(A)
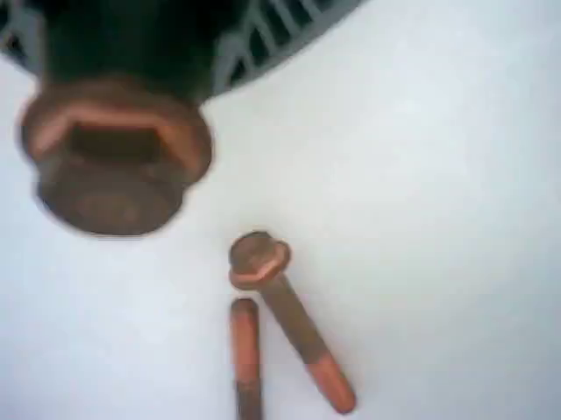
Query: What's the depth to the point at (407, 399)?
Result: Around 230 millimetres
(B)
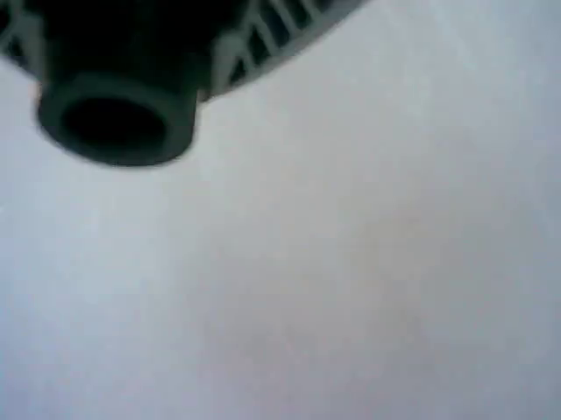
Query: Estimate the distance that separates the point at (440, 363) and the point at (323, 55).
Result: Around 180 millimetres
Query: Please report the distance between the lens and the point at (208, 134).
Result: Around 226 millimetres
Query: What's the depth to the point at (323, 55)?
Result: Around 203 millimetres
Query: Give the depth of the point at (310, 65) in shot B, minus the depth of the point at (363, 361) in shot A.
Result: -34 millimetres
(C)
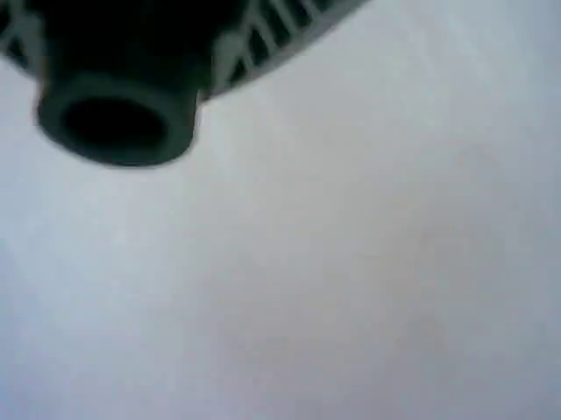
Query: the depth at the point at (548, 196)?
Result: Around 194 millimetres
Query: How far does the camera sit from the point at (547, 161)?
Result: Around 191 millimetres
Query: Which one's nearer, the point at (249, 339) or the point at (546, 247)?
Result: The point at (546, 247)
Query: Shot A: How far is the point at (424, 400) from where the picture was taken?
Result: Around 231 millimetres
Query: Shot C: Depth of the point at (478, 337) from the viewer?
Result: Around 216 millimetres
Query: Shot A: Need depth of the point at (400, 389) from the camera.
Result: Around 233 millimetres
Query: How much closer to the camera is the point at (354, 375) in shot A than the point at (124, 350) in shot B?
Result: 37 millimetres
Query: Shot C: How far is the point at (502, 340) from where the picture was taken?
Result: Around 213 millimetres
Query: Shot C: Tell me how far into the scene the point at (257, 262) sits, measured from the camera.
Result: Around 235 millimetres
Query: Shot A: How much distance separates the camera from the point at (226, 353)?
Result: Around 230 millimetres
